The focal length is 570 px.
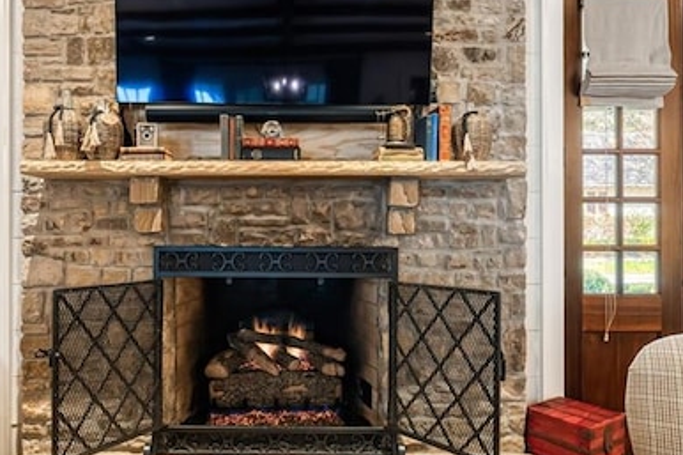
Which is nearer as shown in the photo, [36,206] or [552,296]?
[36,206]

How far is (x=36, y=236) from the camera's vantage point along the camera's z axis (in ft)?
8.54

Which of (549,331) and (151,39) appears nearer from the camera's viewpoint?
(151,39)

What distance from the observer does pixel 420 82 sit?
9.04ft

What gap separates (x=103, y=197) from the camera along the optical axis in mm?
2662

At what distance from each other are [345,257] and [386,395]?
2.35 ft

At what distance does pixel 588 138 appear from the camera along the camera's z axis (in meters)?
3.17

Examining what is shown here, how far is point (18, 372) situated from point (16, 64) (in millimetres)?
1586

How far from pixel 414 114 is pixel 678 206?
150 centimetres

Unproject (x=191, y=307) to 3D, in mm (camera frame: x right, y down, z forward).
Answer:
(-771, 408, 2871)

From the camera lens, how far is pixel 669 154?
3192 millimetres

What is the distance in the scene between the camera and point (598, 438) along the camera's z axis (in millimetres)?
2691

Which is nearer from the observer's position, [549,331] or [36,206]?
[36,206]

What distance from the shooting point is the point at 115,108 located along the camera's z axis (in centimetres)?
262

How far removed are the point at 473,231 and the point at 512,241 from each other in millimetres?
191

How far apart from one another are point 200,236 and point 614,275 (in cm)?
216

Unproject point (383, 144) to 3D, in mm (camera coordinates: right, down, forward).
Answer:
(186, -394, 2757)

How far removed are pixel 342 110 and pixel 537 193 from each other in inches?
44.0

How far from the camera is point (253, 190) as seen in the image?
2.77 metres

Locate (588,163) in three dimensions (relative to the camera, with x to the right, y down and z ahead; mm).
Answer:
(1276, -334, 3170)

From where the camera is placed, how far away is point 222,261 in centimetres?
252
